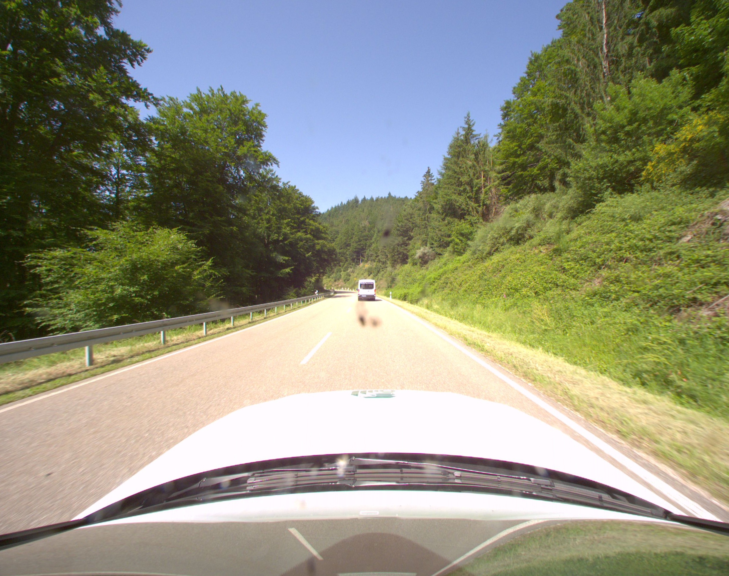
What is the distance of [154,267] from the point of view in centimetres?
1340

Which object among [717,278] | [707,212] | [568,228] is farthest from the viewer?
[568,228]

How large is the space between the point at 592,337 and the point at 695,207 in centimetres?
583

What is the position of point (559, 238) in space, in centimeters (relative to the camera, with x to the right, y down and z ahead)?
(906, -222, 1298)

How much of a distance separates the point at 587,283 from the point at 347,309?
13876 millimetres

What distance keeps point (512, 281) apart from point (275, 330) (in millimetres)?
11256

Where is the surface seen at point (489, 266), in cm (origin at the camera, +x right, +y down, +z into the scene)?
(813, -132, 1852)

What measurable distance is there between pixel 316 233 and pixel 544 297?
234ft

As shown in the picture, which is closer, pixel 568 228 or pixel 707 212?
pixel 707 212

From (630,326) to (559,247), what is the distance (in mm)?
8361

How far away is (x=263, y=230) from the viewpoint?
53.0 m

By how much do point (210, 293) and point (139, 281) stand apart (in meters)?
3.37

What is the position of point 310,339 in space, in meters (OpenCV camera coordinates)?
(-1.81, 1.60, 8.27)

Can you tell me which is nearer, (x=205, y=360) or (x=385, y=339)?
(x=205, y=360)

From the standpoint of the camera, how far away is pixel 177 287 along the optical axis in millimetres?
15275

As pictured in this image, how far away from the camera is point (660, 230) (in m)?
8.20

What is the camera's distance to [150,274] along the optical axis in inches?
548

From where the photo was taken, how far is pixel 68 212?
752 inches

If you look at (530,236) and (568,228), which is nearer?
(568,228)

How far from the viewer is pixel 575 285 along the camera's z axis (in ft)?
31.7

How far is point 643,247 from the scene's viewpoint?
328 inches

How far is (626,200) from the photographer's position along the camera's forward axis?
35.6ft

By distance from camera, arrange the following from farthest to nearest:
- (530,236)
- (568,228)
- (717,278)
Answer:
(530,236) → (568,228) → (717,278)
